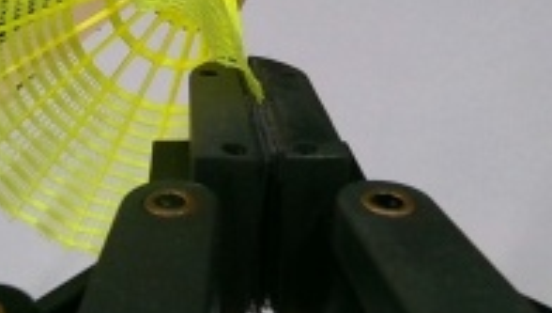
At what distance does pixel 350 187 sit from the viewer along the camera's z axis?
0.080 meters

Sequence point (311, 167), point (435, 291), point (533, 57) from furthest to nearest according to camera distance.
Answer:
1. point (533, 57)
2. point (311, 167)
3. point (435, 291)

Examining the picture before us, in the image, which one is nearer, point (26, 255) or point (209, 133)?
point (209, 133)

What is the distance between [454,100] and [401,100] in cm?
3.1

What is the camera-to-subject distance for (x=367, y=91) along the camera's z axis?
38.8cm

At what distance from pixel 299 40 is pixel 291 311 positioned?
1.164 feet

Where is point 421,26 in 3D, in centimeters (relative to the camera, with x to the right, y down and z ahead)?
(9.9, -9.0, 43.2)

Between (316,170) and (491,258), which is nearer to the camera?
(316,170)

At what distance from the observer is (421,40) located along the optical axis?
420 millimetres

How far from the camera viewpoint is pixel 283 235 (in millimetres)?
85

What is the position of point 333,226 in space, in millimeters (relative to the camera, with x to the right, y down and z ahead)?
(7, 9, 79)

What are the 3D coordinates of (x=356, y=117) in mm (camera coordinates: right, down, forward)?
(47, -24, 372)

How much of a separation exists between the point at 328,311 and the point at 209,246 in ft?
0.086

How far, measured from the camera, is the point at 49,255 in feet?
1.028

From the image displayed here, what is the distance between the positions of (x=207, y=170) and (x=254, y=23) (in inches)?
14.76

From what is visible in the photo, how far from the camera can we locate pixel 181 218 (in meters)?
0.072

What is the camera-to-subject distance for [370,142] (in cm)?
35.9

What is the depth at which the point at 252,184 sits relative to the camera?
0.084m

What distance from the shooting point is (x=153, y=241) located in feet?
0.223

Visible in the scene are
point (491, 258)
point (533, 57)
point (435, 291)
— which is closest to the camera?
point (435, 291)

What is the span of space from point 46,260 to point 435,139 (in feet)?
0.730

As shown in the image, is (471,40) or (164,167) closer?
(164,167)

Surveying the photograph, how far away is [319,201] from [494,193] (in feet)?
0.874
